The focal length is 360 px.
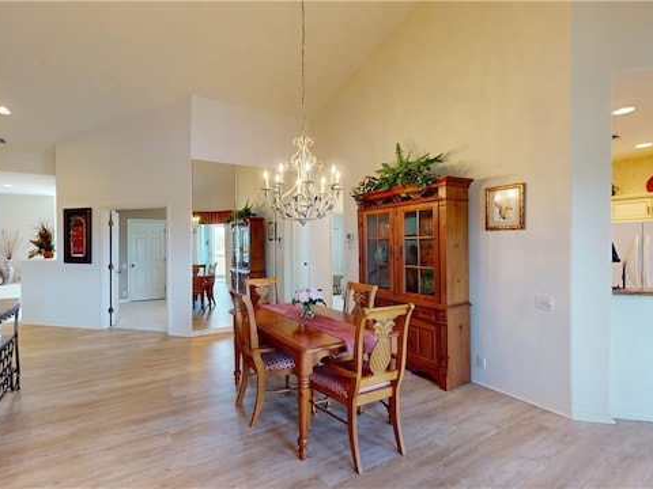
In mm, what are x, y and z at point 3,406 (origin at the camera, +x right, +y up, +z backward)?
(-2828, -1422, -2888)

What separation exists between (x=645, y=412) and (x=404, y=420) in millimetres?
1953

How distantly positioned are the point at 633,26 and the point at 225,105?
4.69m

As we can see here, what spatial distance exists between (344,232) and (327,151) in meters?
1.44

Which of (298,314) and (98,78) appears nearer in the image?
(298,314)

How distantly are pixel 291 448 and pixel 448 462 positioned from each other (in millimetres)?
1034

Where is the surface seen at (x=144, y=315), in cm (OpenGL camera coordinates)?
(-354, -139, -667)

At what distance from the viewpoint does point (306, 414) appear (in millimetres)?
2345

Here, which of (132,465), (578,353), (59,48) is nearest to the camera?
(132,465)

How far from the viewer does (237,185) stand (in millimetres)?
7745

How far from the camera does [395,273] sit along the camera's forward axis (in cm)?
411

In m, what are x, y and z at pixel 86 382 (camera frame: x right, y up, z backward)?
(-2.48, -1.42, -3.48)

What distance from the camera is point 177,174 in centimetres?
524

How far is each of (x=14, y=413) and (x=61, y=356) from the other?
1.62m

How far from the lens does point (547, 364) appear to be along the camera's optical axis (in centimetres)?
326

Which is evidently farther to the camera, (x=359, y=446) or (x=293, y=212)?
(x=293, y=212)

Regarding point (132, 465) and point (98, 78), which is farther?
point (98, 78)

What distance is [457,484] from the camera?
220 centimetres

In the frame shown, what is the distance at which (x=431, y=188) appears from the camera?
12.1 feet

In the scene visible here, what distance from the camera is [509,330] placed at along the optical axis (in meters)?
3.55

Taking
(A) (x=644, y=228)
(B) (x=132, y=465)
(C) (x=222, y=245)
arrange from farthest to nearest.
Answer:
(C) (x=222, y=245), (A) (x=644, y=228), (B) (x=132, y=465)

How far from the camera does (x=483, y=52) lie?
3.68 metres

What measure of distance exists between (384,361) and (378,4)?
13.1ft
